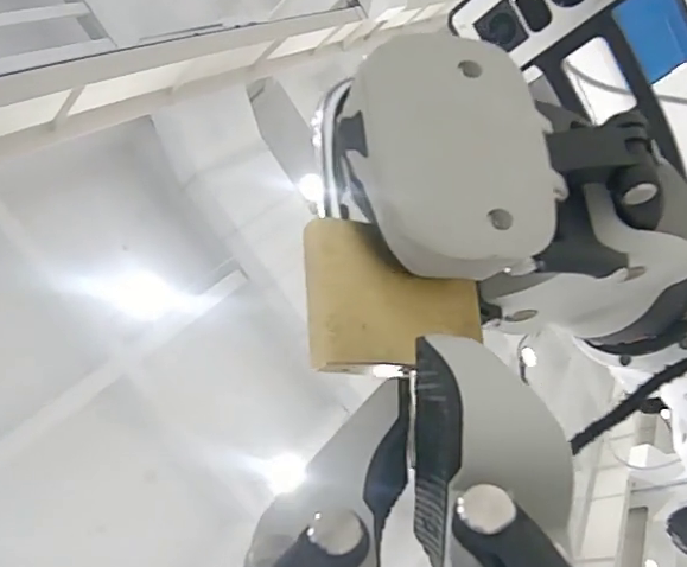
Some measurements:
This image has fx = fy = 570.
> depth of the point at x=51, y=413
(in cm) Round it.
I'd say 288 centimetres.
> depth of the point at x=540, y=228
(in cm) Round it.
I'd say 18 centimetres.
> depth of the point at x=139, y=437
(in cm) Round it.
I'd say 313 centimetres.
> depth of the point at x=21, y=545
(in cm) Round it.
I'd say 257 centimetres.
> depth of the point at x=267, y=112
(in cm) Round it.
I'd say 486 centimetres.
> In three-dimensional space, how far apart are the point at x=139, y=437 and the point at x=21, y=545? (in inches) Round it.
They're about 31 inches apart.
